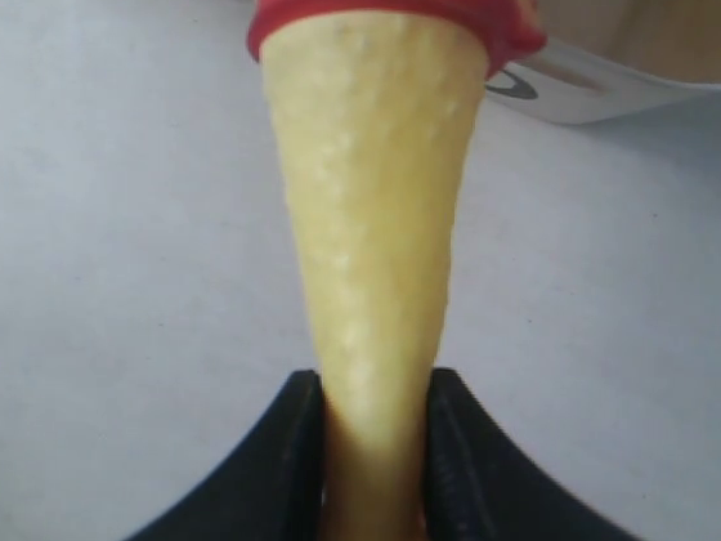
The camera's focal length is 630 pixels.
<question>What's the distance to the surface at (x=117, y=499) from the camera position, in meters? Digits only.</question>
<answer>0.340</answer>
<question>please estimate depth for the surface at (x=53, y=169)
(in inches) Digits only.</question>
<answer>12.8</answer>
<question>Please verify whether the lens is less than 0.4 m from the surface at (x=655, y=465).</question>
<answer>Yep</answer>
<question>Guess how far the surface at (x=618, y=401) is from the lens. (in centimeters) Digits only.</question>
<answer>31.7</answer>
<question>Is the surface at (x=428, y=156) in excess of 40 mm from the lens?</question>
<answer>Yep</answer>
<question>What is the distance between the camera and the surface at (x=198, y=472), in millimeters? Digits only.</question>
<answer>336</answer>
